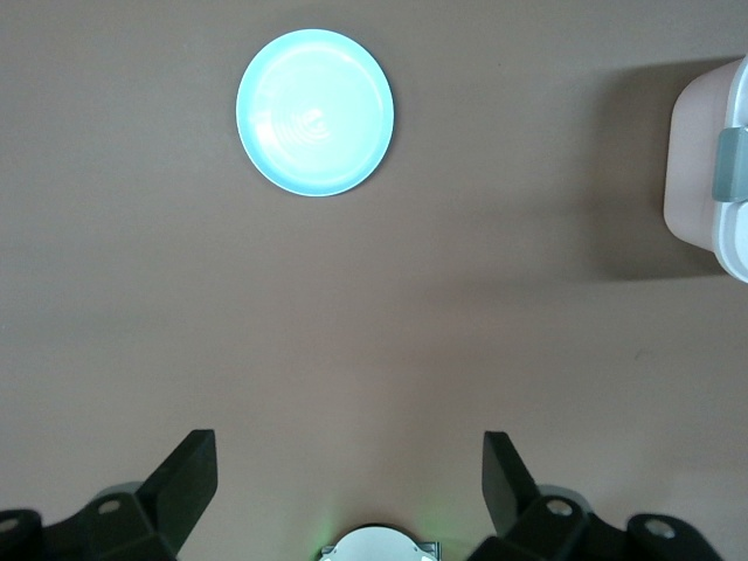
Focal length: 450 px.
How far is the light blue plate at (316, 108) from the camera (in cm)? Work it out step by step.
True size: about 18.5 cm
Edges: (314, 29), (314, 195)
Size in the image = 195 - 29 = 166 px
Distance = focal length * true size / size in the image = 450 * 18.5 / 166 = 50.2 cm
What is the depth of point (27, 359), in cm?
64.1
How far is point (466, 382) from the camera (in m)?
0.634
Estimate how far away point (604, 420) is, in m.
0.645
